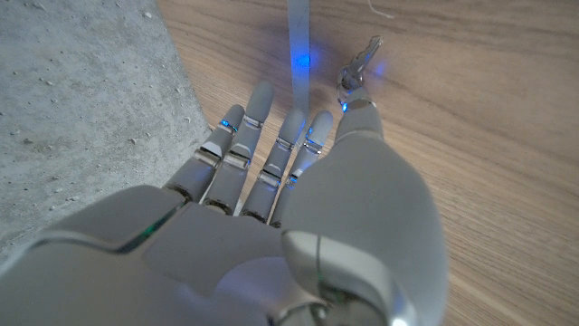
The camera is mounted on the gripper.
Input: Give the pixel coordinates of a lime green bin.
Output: There isn't a lime green bin in this view.
Input: More than 4 in between the camera and the spot at column 522, row 243? Return a boolean.
Output: true
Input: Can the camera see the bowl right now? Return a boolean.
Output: false
Input: Is the small metal key further back in the scene than the spot at column 479, row 110? Return a boolean.
Output: true
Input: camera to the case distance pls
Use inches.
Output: I can't see the case here.
